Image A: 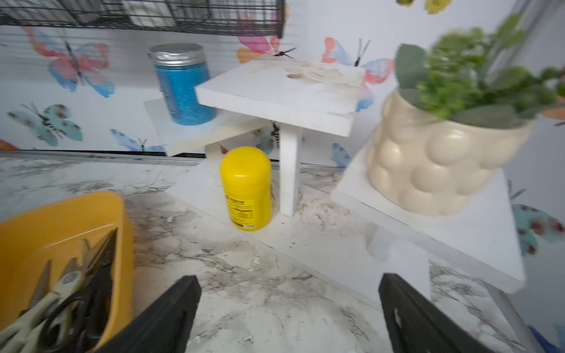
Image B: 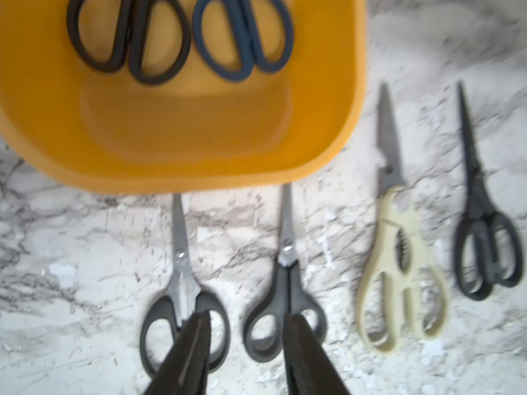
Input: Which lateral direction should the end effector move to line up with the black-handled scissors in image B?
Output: right
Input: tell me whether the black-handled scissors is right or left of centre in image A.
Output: left
